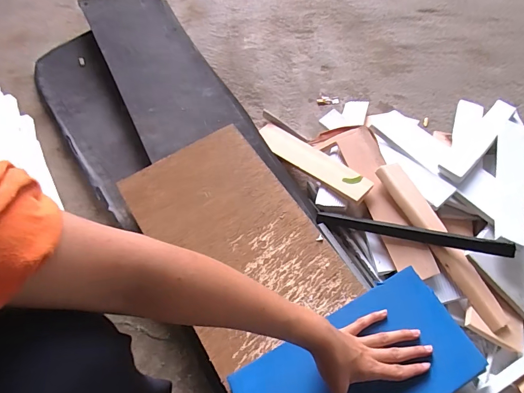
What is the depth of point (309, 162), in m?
0.651
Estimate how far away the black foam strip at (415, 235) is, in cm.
54.2
